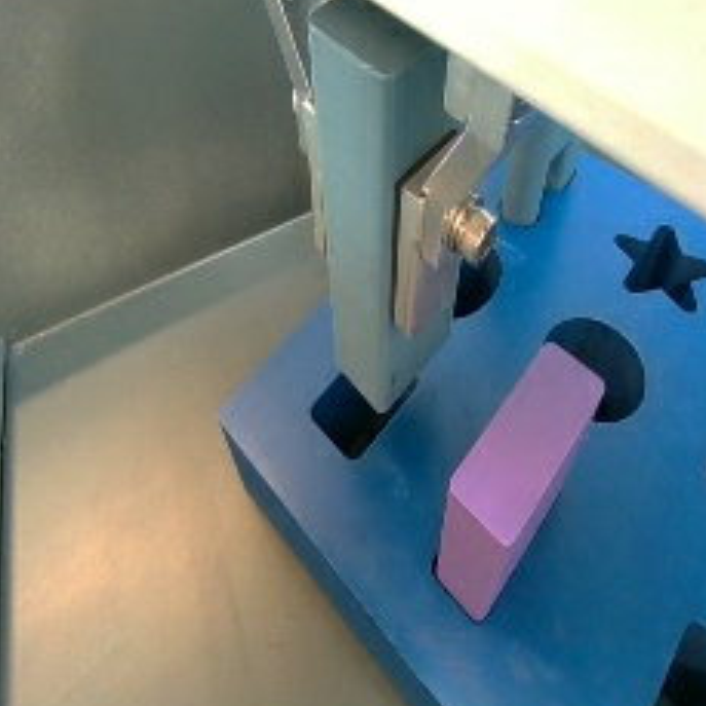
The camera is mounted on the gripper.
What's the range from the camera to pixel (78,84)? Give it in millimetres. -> The camera is 267 millimetres from pixel (78,84).
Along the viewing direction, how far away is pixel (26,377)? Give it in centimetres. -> 29.1 centimetres from the camera.
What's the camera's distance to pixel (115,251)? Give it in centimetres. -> It's roughly 30.7 centimetres from the lens.
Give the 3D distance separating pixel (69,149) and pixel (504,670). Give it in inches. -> 11.6 inches
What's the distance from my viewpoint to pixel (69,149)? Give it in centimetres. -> 27.7 centimetres.
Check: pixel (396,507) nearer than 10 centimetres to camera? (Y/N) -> N
